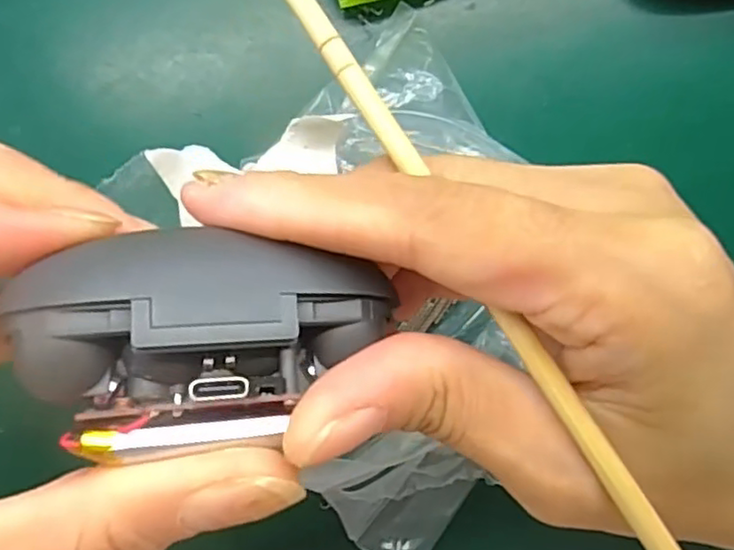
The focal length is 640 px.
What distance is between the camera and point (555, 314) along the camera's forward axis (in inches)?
4.06

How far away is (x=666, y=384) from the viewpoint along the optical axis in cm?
10.2

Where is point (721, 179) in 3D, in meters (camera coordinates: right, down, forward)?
(0.391, -0.105, 0.669)

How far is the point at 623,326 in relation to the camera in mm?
98

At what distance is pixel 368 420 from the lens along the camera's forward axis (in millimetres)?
107

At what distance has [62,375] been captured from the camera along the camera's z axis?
0.11 m

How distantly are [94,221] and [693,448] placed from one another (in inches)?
4.32

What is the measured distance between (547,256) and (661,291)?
0.059 feet

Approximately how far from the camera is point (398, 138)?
122 millimetres

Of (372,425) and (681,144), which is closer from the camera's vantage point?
(372,425)

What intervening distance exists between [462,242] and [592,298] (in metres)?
0.02

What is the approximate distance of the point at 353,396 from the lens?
0.11 metres

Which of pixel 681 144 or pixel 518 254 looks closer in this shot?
pixel 518 254

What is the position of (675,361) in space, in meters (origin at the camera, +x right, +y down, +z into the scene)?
(0.050, 0.014, 0.099)

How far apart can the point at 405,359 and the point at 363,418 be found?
1.3 centimetres

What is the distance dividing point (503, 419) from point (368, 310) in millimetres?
32

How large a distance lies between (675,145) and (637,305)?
0.70 m

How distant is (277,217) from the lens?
11.2 cm

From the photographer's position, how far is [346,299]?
0.12 metres

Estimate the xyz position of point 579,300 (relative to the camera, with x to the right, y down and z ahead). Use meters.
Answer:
(0.034, 0.004, 0.100)
